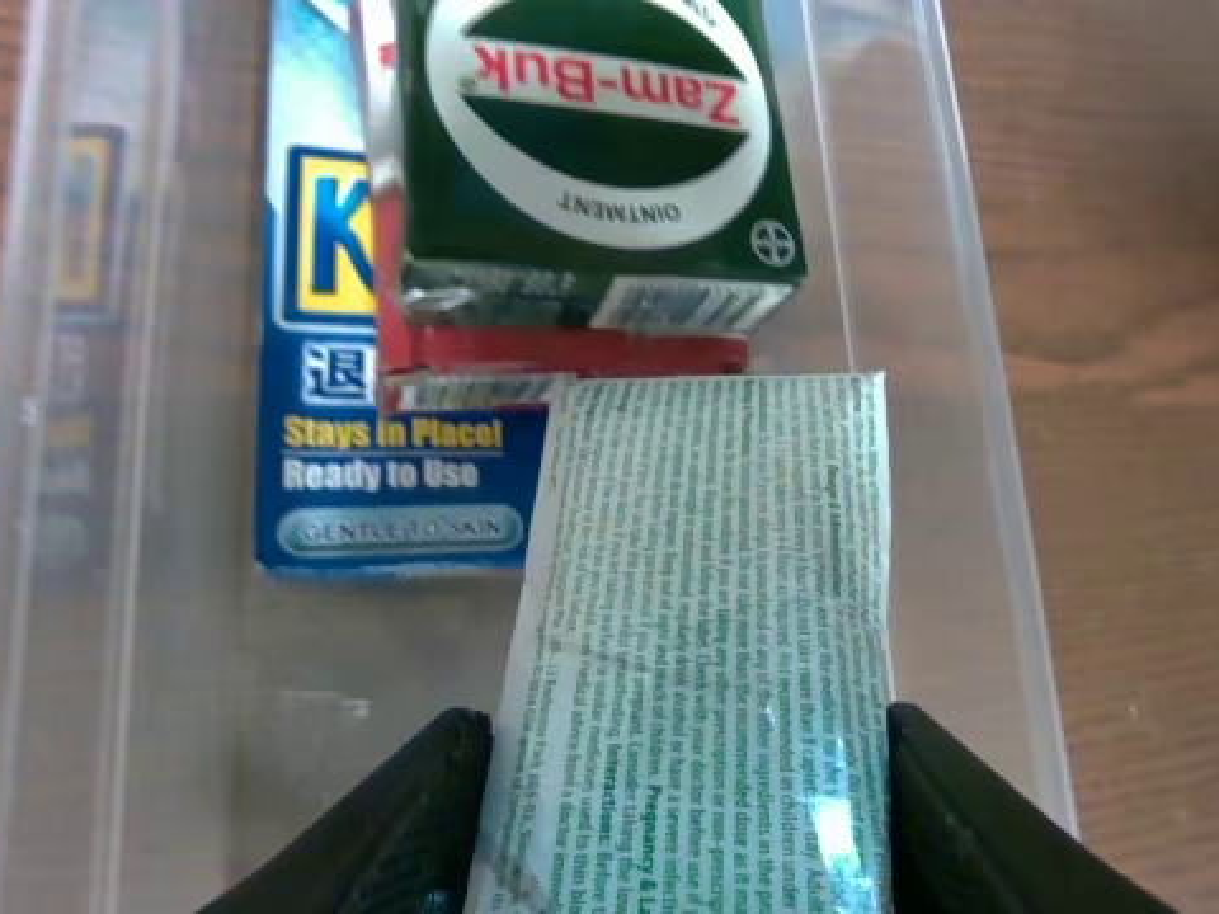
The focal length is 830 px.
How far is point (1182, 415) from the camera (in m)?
0.28
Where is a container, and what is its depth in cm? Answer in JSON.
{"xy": [186, 694], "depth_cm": 17.1}
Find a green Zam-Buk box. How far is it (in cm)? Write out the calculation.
Position in the image: (603, 214)
Edge pixels: (405, 167), (788, 167)
Size in the image = 788 - 405 = 383 px
Real size ~ 6.0 cm
Distance from the camera = focal length * real size / size in the image = 830 * 6.0 / 383 = 13.0 cm
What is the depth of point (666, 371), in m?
0.15
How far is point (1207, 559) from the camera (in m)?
0.27
